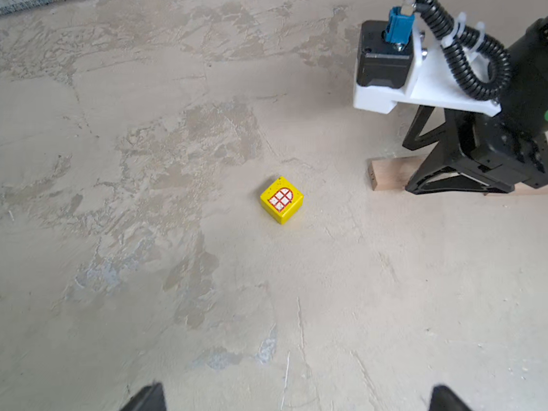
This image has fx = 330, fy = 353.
Q: Width of the yellow cube at (281, 199) greater than 0.6 in?
A: yes
Q: The yellow cube at (281, 199) is how far from the camera? A rough figure will do.
A: 12 in
